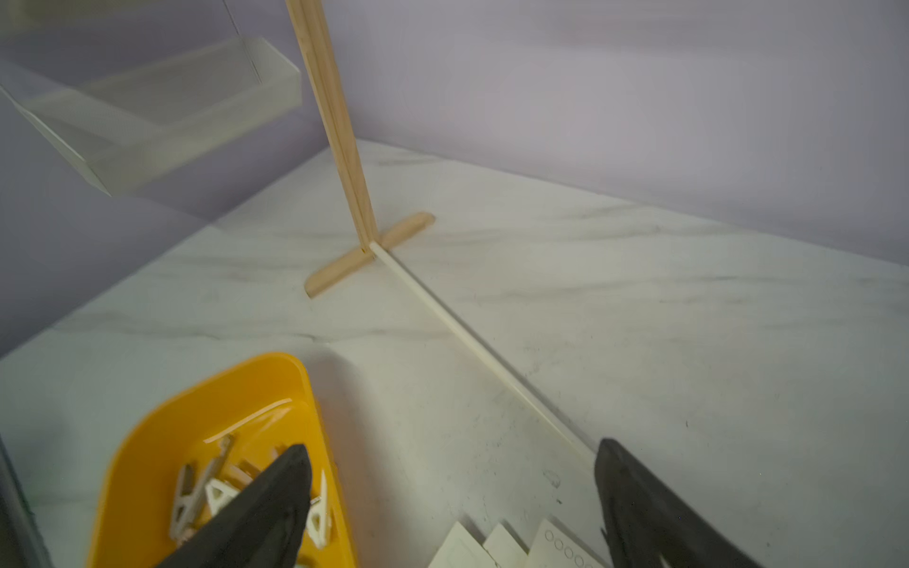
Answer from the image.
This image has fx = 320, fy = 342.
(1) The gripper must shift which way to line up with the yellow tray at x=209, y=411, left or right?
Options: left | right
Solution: left
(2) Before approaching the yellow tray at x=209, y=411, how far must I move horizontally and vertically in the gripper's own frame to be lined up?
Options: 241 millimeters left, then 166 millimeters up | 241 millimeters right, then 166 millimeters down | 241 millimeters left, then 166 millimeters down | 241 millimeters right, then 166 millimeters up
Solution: 241 millimeters left, then 166 millimeters down
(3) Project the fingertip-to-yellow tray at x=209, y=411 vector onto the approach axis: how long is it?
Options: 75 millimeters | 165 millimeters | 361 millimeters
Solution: 165 millimeters
